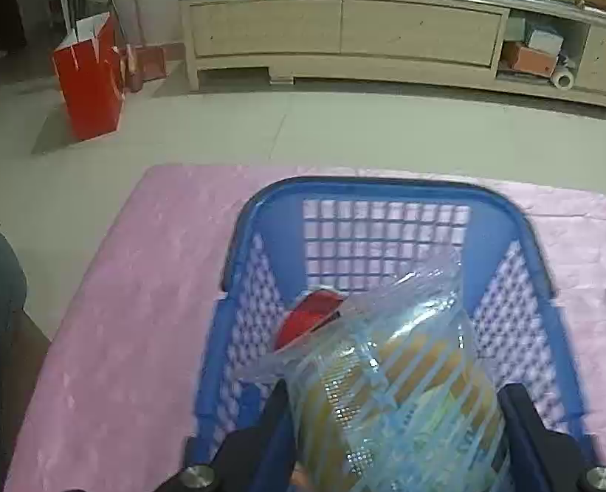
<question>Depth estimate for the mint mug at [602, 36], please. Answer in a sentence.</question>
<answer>No mint mug in view, so I can't say.</answer>
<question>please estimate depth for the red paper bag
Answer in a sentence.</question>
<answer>From the viewpoint of this photo, the red paper bag is 1307 millimetres away.</answer>
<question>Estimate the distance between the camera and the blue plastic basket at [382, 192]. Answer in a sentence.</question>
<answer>In camera coordinates, the blue plastic basket at [382, 192] has a depth of 279 millimetres.</answer>
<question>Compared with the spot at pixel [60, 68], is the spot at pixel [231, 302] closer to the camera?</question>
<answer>Yes</answer>
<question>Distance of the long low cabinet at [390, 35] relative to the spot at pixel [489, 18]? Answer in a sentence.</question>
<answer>A straight line from the spot at pixel [489, 18] to the long low cabinet at [390, 35] would be 336 millimetres long.</answer>
